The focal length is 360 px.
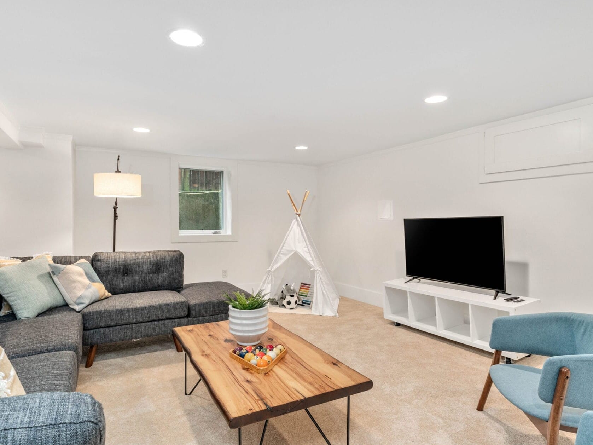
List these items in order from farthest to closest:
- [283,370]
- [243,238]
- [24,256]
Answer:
[243,238] > [24,256] > [283,370]

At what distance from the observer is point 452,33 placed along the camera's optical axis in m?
1.82

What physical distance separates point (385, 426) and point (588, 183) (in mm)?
2474

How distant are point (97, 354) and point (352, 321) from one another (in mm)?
2604

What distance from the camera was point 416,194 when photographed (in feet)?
14.3

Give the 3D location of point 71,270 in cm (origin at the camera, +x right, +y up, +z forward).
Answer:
(-189, -40, 304)

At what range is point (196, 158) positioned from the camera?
206 inches

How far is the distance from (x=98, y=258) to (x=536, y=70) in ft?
12.7

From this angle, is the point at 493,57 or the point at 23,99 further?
the point at 23,99

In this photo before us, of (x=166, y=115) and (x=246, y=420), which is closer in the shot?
(x=246, y=420)

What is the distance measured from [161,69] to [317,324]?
2998mm

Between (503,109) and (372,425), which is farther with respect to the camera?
(503,109)

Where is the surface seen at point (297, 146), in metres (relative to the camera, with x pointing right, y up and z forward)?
(0.01, 0.95, 4.51)

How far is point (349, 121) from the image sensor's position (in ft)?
11.2

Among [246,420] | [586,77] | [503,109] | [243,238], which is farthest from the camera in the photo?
[243,238]

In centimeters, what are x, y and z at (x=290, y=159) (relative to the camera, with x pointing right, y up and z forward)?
(-9, 95, 542)

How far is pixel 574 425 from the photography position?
150cm

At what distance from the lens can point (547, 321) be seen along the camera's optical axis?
6.48 feet

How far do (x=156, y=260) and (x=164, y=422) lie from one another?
187cm

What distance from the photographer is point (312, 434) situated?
2.01 meters

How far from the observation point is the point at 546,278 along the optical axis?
10.4ft

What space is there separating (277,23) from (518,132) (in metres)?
2.65

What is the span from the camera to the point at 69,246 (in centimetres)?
398
